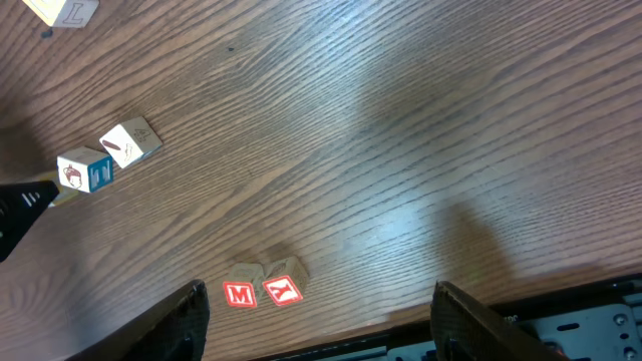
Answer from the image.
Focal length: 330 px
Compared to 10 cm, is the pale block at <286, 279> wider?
no

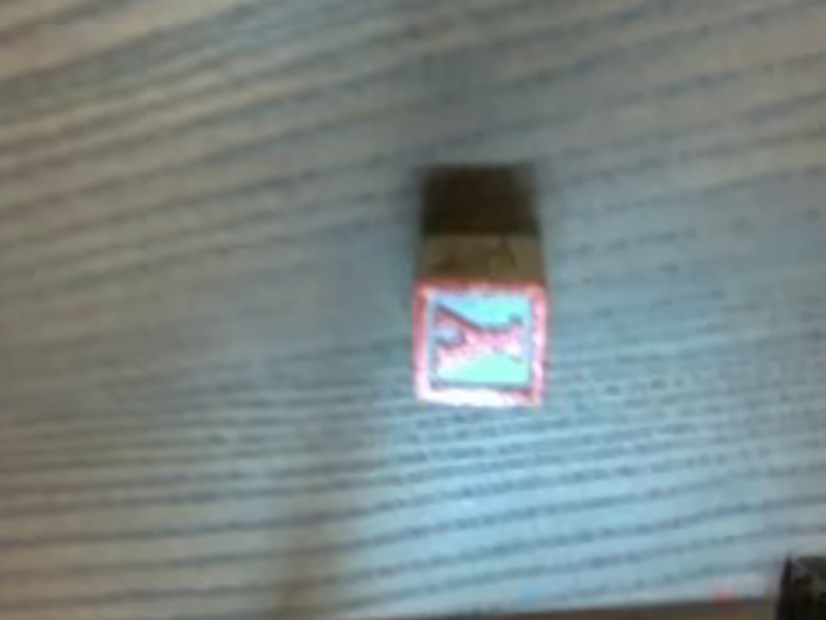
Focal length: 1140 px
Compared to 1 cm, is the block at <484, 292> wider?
yes

